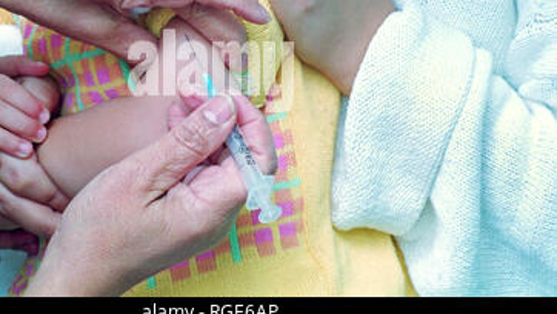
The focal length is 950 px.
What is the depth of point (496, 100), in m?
0.548
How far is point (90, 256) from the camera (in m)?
0.484
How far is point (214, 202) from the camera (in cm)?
47.8
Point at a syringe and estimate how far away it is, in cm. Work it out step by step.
Pixel: (248, 168)
Edge pixels: (186, 36), (273, 220)
Size in the image = √((273 - 186)² + (220 - 36)²) = 204 px
Real size ≈ 10.5 cm
Depth = focal length · real size / size in the image = 950 · 10.5 / 204 = 48.9 cm
